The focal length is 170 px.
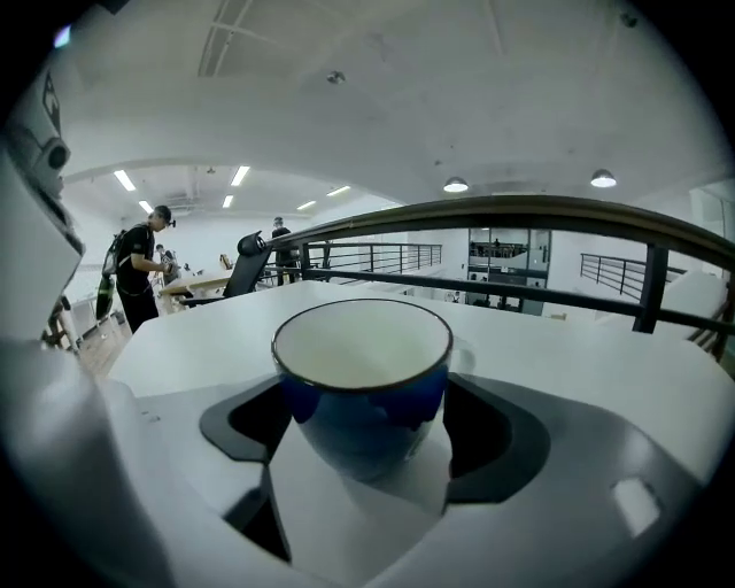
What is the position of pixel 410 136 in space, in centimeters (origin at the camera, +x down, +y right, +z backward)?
(-307.6, 86.0, -268.5)

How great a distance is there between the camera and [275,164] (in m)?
1.95

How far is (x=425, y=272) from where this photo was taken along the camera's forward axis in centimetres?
565.8

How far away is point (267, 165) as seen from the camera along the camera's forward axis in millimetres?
1892

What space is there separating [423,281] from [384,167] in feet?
11.84

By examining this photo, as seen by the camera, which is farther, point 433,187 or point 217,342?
point 433,187

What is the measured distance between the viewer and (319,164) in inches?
93.32

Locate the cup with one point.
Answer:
(361, 378)

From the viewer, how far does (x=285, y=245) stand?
109.0 cm

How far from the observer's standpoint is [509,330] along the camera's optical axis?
227mm

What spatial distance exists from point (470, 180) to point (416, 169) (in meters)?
1.99

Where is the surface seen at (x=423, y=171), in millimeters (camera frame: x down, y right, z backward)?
(-3069, 1435, -3796)

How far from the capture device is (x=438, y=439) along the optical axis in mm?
95

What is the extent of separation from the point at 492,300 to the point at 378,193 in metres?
6.35

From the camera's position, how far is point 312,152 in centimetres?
216.7

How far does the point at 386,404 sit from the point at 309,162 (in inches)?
122.93

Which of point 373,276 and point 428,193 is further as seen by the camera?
point 428,193

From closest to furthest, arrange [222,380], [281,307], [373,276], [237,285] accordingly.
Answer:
1. [222,380]
2. [281,307]
3. [373,276]
4. [237,285]
